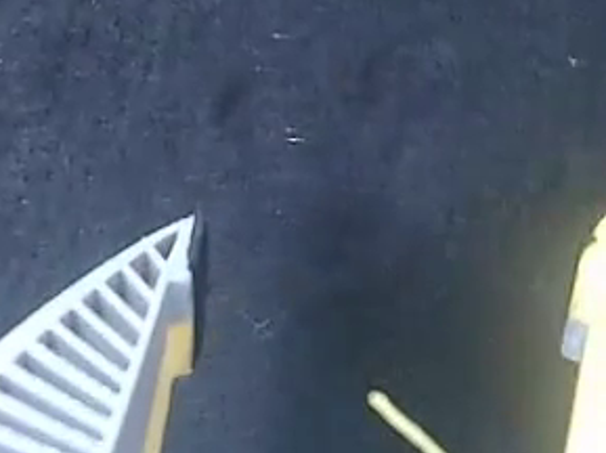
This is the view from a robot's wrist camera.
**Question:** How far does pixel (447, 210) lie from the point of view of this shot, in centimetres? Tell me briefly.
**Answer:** The distance between the lens and pixel (447, 210) is 16.1 cm.

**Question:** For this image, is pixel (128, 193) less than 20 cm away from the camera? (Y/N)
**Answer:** Y

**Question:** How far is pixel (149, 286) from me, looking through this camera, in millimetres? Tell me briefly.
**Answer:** In this image, the depth of pixel (149, 286) is roughly 122 mm.

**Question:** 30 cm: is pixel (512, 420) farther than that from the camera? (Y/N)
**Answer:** N

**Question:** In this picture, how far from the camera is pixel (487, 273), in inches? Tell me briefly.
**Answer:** The camera is separated from pixel (487, 273) by 6.3 in.

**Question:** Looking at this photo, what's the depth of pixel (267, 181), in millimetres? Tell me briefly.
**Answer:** Pixel (267, 181) has a depth from the camera of 162 mm.

